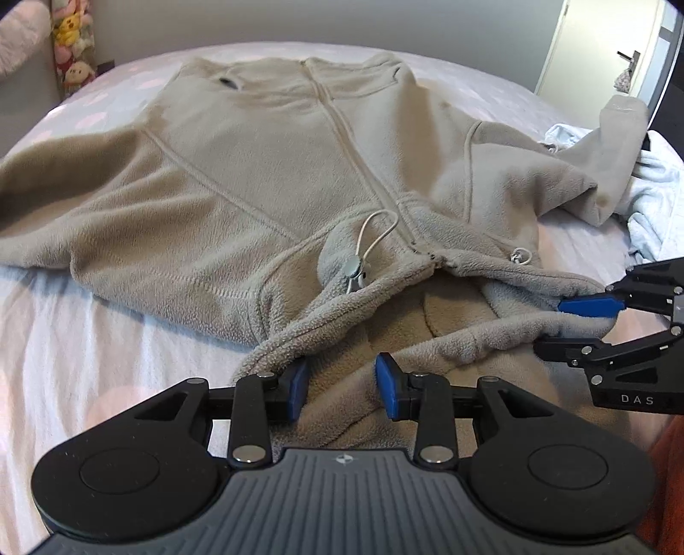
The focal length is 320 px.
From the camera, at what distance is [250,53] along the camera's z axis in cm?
67.4

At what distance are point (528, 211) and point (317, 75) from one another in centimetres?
42.3

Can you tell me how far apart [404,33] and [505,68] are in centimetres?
77.7

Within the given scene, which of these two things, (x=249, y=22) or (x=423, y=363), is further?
(x=249, y=22)

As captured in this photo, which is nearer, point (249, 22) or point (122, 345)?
point (122, 345)

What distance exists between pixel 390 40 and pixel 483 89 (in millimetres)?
1173

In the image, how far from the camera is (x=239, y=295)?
18.1 cm

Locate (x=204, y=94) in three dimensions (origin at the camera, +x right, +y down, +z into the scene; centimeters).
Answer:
(-18.5, -25.4, 33.3)

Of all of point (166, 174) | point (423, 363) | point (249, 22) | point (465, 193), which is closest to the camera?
point (423, 363)

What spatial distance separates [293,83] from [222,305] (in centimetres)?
41.6

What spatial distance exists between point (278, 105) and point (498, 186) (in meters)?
0.285

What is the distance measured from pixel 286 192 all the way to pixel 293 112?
0.182 m

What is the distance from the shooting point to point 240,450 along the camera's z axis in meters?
0.062

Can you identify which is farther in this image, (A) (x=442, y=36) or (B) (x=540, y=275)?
(A) (x=442, y=36)

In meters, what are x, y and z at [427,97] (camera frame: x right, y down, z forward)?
(0.139, -0.323, 0.459)

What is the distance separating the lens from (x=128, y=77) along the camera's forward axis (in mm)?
546

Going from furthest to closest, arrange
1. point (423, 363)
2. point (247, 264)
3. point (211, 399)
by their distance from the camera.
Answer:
point (247, 264) → point (423, 363) → point (211, 399)

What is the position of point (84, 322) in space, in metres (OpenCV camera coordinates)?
(-0.182, 0.025, 0.165)

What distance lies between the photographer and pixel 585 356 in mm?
149

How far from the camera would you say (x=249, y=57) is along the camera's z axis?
0.635 metres

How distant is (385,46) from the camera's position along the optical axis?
4.924 feet

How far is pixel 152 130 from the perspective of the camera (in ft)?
0.836

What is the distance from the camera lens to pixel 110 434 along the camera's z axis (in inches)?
2.14
